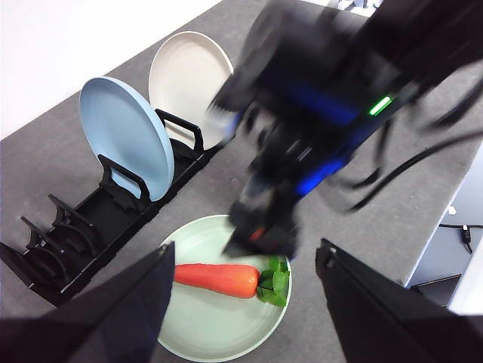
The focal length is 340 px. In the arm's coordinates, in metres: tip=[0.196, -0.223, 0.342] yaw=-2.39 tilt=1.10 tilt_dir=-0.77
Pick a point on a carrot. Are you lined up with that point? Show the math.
Carrot: at (234, 280)
Going straight down, the gripper lands: below the picture
Offset right in the picture ≈ -0.050 m
Offset up in the picture ≈ 0.138 m
Picture right, in the arm's axes = (cos(yaw), sin(yaw)) = (cos(-2.39), sin(-2.39)) = (-0.731, -0.683)
Picture up, in the arm's axes = (-sin(yaw), cos(yaw)) = (0.683, -0.731)
Move = offset right * picture right + offset up * picture up = -0.050 * (-0.731, -0.683) + 0.138 * (0.683, -0.731) = (0.131, -0.067) m
Goal = tip + move = (0.196, -0.223) + (0.131, -0.067) = (0.327, -0.290) m
Distance to move = sqrt(0.131^2 + (-0.067)^2) = 0.147 m
Lined up (within 0.02 m)? 0.147 >= 0.02, so no
